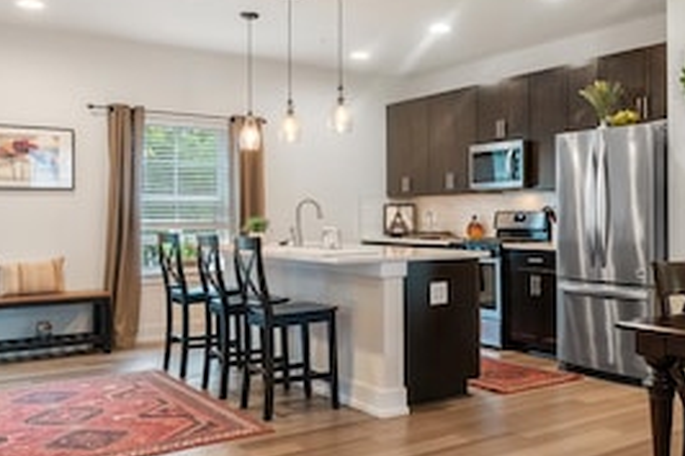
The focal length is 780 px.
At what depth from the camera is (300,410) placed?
15.4ft

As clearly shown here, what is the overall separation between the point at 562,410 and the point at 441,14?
10.4 feet

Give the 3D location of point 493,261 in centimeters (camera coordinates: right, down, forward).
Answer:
(127, 28, 645)

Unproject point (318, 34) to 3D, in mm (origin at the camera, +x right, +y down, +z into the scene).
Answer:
(-160, -1624, 6798)

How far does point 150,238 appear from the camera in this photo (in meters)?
7.56

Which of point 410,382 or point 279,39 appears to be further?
point 279,39

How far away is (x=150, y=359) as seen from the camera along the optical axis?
6674mm

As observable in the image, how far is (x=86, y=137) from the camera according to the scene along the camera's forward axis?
23.8 ft

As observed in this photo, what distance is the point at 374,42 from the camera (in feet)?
23.1

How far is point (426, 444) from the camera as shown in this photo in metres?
3.87

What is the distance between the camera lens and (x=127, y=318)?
7.15 metres

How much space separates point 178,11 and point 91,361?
2748 millimetres

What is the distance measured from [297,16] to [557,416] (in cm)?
366

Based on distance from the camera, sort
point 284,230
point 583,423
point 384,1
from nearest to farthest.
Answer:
point 583,423, point 384,1, point 284,230

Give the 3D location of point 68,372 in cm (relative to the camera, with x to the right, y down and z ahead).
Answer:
(-188, 103, 622)

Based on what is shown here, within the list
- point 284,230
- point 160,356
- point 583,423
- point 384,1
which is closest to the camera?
point 583,423

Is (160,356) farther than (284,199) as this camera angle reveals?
No

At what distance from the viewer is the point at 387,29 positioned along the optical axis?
257 inches

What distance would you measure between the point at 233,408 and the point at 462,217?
375cm

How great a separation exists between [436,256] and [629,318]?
4.47ft

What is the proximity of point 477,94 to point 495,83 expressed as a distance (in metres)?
0.22

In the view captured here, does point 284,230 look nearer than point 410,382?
No

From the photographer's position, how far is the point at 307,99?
8.11 metres
